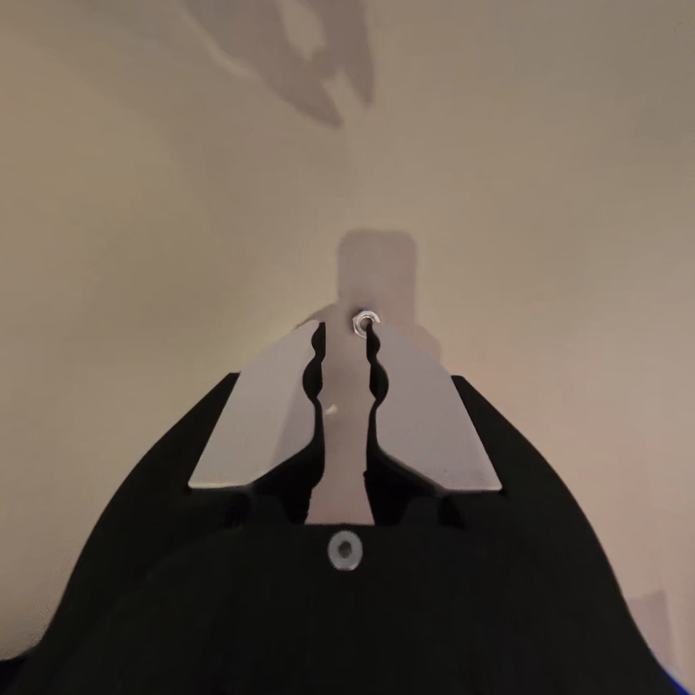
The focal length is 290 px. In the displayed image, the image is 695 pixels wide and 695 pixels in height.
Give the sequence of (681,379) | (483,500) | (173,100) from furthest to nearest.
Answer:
(681,379)
(173,100)
(483,500)

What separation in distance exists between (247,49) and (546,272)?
0.747 ft

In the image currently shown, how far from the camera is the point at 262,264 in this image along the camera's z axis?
181 millimetres

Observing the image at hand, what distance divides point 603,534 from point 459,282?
7.96 inches

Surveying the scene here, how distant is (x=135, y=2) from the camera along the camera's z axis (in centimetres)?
16.8

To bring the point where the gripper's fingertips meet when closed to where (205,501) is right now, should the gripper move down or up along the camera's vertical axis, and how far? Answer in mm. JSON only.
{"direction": "down", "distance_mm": 41}

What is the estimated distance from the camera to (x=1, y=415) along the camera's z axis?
0.180 meters

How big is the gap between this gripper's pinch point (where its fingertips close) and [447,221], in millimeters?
103

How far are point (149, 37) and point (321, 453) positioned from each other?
25.2 centimetres

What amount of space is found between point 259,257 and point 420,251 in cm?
10.1

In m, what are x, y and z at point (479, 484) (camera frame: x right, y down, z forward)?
(0.029, 0.030, 0.063)

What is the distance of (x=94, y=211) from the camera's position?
0.175m

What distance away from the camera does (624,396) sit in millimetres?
196

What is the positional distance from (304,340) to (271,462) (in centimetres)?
5.2

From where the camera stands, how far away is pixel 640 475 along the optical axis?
0.201m

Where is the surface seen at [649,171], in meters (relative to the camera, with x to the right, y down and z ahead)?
(0.193, -0.112, 0.186)

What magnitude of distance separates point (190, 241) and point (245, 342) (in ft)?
0.226

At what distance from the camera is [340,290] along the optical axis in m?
0.184

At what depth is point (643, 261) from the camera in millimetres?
190

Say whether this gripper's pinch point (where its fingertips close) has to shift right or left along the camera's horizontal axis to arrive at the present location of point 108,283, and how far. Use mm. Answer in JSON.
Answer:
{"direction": "left", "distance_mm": 145}

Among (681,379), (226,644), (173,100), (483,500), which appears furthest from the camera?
(681,379)

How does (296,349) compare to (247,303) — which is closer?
(296,349)

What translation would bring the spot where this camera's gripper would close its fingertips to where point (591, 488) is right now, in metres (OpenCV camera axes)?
(0.168, 0.106, 0.057)

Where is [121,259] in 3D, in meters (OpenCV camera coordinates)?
(-0.137, -0.053, 0.177)

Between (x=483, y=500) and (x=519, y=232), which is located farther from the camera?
(x=519, y=232)

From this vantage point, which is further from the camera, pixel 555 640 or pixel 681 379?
pixel 681 379

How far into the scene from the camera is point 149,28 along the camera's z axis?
16.9 cm
